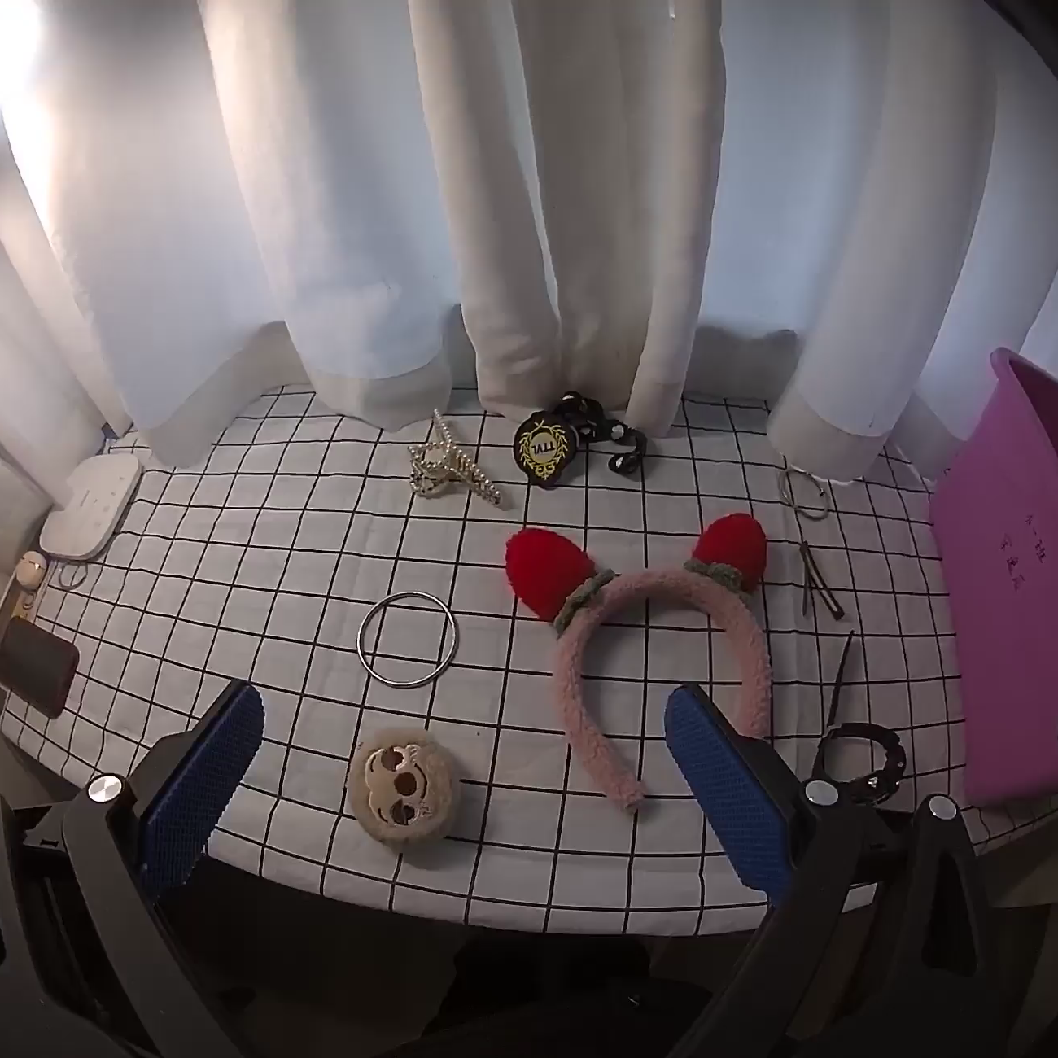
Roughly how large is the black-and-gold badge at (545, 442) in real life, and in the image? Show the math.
Actual size ≈ 5.4 cm
Opposite edges: (525, 474), (561, 418)
Size in the image = √((561 - 525)² + (474 - 418)²) = 67 px
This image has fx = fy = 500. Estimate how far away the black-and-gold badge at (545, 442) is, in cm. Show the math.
Distance from the camera = focal length × actual size / size in the image = 500 × 5.4 / 67 = 40.3 cm
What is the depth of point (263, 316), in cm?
43.1
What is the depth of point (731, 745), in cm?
7.8
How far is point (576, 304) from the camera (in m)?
0.329
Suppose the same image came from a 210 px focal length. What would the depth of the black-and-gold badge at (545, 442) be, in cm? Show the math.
Distance from the camera = focal length × actual size / size in the image = 210 × 5.4 / 67 = 16.9 cm
